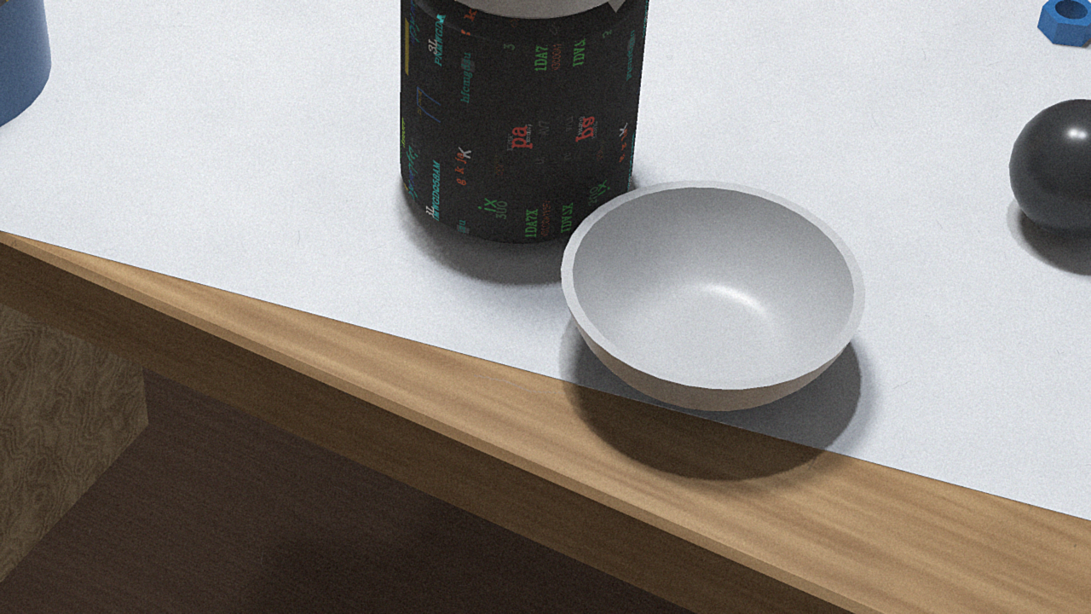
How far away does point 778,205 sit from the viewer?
1.938 ft

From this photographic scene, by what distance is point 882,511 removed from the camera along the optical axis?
0.549 m

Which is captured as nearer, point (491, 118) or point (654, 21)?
point (491, 118)

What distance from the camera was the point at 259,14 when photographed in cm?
68.6

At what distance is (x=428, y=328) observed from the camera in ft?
1.928

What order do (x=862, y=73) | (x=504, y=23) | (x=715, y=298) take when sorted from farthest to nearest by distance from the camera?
1. (x=862, y=73)
2. (x=715, y=298)
3. (x=504, y=23)

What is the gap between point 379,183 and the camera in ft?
2.066

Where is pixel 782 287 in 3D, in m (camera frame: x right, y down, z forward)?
(0.065, -0.005, 0.592)

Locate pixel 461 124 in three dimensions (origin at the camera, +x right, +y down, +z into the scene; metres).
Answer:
(-0.022, -0.049, 0.581)

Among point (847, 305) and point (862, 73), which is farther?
point (862, 73)

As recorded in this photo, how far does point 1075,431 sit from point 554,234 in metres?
0.151

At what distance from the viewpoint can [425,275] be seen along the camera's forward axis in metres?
0.603

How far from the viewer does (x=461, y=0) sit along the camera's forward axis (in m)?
0.558

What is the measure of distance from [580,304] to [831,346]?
6.6 centimetres

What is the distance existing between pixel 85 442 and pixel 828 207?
1.073m

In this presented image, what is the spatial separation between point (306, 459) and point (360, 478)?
0.046 metres

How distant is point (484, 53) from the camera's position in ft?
1.844

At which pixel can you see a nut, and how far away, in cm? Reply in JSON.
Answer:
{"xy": [1066, 21], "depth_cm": 69.0}
